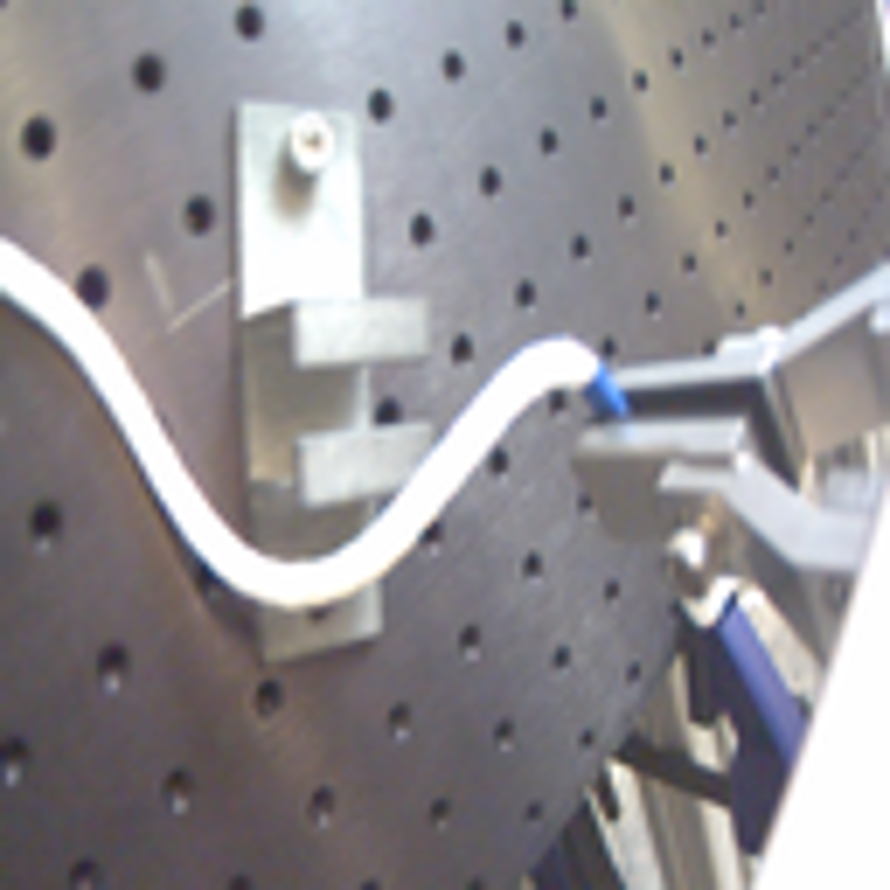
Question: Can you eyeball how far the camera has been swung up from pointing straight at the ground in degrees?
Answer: 37

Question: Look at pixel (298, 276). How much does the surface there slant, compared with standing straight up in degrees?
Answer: 89

